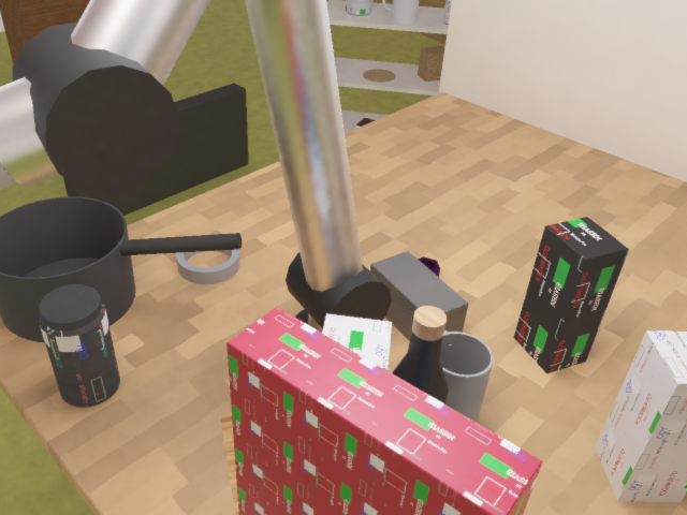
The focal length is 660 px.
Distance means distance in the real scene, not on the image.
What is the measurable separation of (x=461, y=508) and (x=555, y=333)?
1.687ft

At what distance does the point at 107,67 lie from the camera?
0.422 m

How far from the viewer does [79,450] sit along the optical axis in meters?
0.750

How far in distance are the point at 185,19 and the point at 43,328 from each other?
424 mm

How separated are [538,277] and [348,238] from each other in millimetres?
273

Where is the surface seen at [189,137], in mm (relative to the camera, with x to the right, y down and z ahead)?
(-654, -509, 2770)

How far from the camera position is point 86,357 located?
2.457 feet

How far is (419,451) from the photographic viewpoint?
40.6 centimetres

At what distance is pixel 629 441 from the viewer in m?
0.721

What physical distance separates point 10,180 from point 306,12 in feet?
0.923

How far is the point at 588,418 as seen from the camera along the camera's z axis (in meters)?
0.838

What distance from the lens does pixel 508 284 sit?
3.430 feet

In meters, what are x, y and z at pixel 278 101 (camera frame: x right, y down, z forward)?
(-0.062, -0.149, 0.629)

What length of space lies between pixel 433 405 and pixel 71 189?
93.17 inches

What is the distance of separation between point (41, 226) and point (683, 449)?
34.89 inches

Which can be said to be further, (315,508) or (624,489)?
(624,489)

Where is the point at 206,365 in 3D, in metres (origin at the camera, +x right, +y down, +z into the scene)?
(-0.182, 0.144, 0.870)

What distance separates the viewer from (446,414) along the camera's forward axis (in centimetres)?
43.0

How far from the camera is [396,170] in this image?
132.4cm
